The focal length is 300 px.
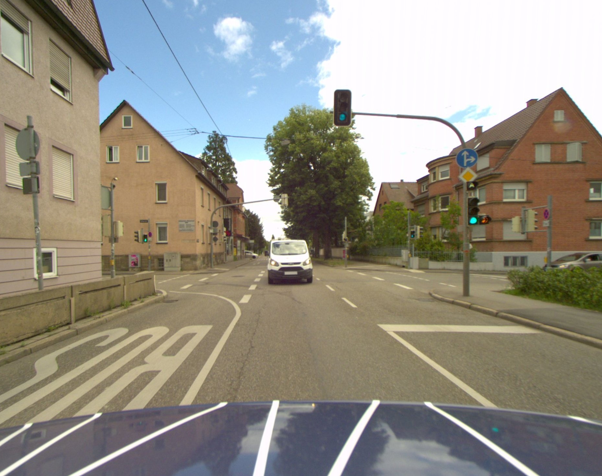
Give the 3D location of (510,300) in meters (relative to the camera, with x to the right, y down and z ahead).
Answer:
(6.13, 1.86, 9.26)

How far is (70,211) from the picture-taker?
8.16 metres

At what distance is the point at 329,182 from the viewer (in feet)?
106

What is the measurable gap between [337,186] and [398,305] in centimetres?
2282

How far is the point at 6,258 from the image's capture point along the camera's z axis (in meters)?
6.06

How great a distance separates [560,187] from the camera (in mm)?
23792

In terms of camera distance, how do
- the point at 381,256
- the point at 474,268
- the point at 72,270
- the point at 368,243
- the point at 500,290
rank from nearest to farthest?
the point at 72,270
the point at 500,290
the point at 474,268
the point at 381,256
the point at 368,243

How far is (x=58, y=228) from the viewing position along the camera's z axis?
7653 millimetres

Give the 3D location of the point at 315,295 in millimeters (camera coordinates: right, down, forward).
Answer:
(455, 2007, 10280)

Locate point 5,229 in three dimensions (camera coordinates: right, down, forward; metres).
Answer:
(-6.61, -0.19, 6.07)

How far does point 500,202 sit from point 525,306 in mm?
18073

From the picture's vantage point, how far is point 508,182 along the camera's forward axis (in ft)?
77.6

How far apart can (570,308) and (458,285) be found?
20.0ft

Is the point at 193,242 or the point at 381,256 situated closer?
the point at 193,242

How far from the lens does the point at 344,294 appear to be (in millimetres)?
10646

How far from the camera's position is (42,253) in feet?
23.2

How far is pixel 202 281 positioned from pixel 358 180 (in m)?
19.3

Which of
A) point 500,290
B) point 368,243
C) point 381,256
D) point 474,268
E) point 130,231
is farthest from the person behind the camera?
point 368,243

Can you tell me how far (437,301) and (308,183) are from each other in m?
23.5

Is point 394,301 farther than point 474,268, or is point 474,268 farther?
point 474,268

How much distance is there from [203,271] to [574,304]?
19412 millimetres

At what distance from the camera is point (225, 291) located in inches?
465
